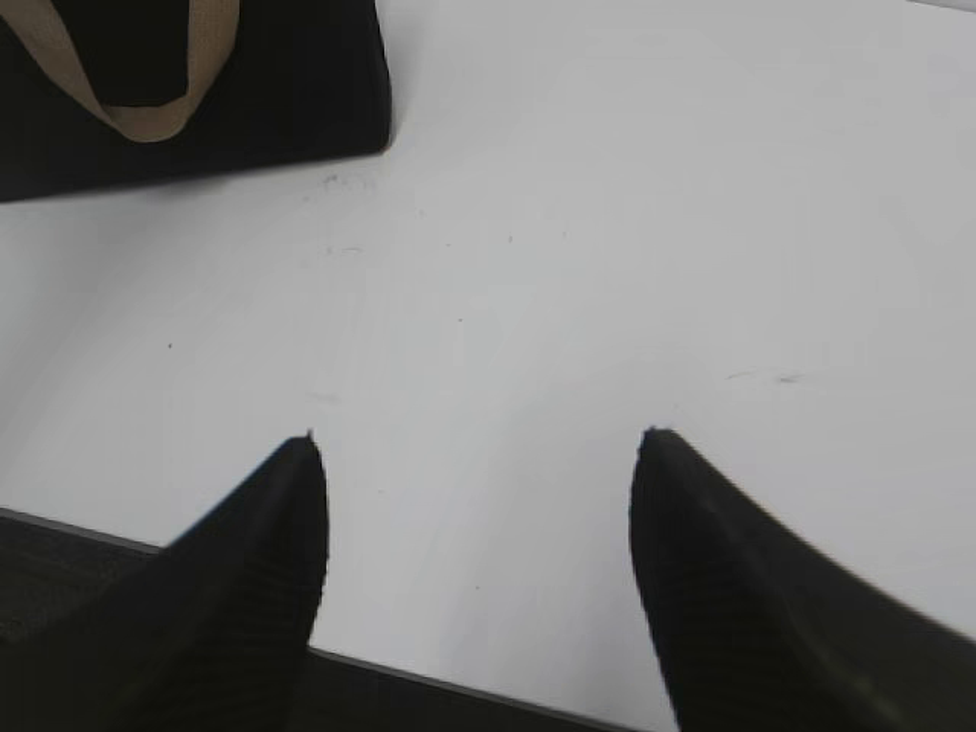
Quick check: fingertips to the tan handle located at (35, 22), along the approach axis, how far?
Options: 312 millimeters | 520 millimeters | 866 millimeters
312 millimeters
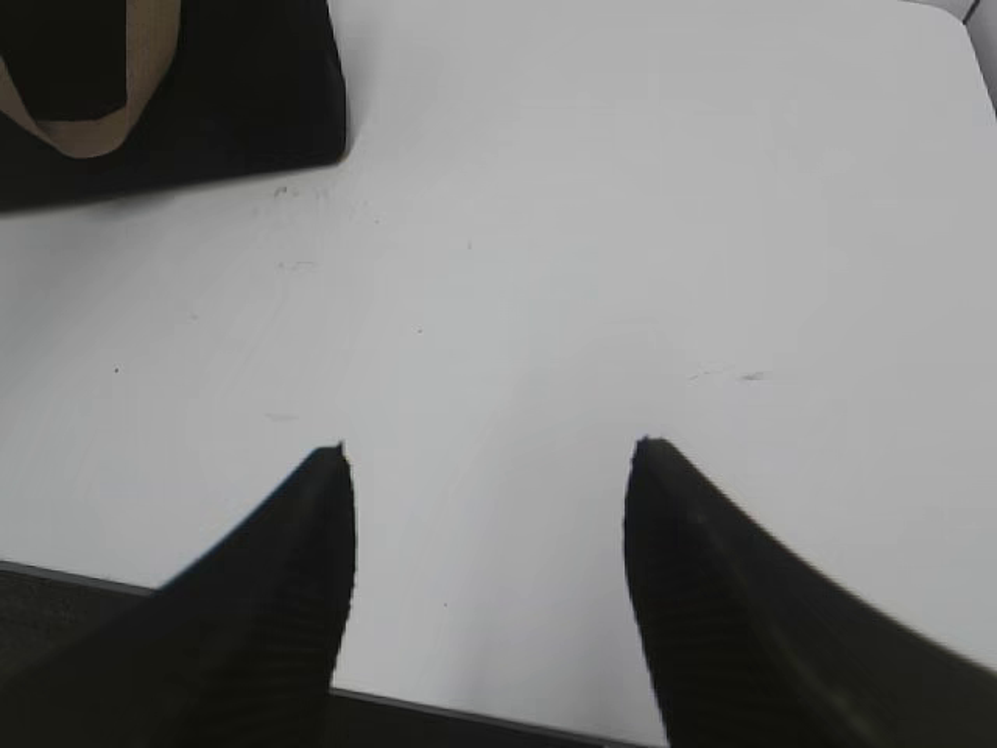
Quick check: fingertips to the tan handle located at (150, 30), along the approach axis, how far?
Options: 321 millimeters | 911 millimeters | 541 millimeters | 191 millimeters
321 millimeters
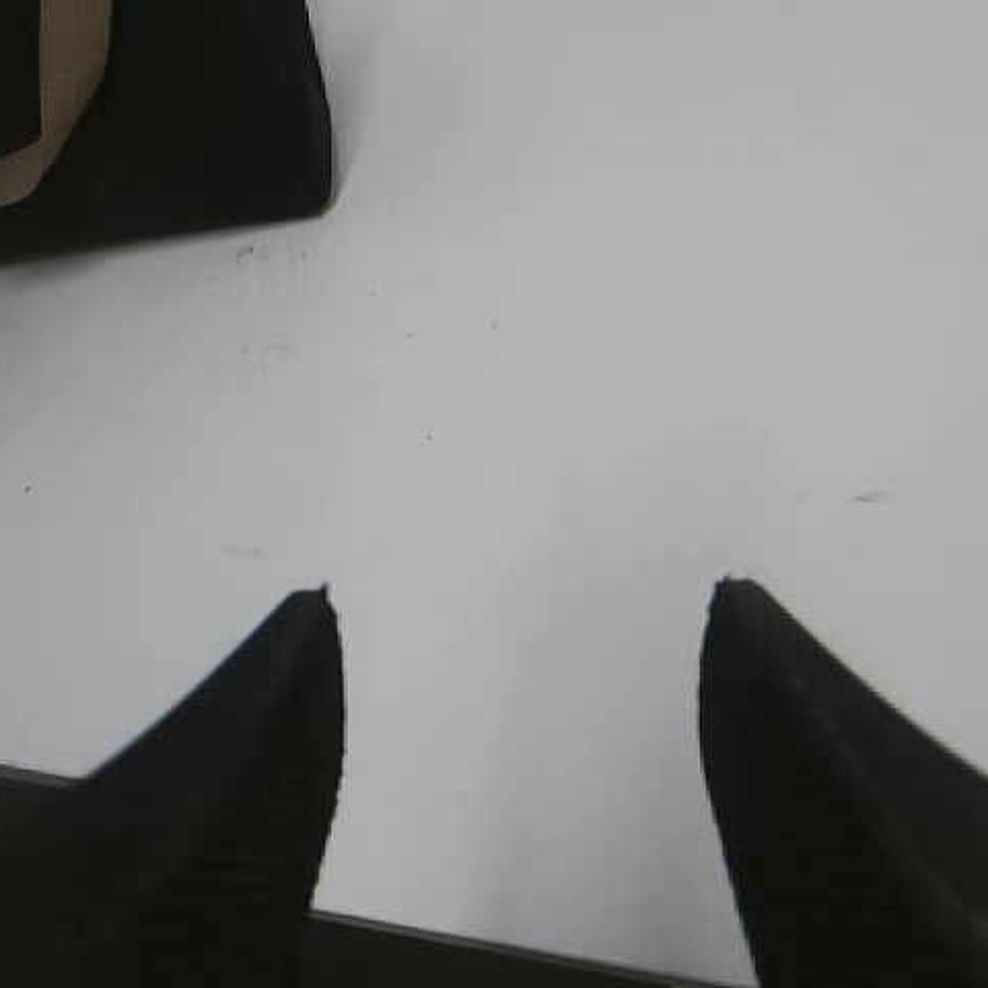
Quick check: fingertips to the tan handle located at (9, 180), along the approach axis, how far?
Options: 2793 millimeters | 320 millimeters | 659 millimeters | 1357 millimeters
320 millimeters
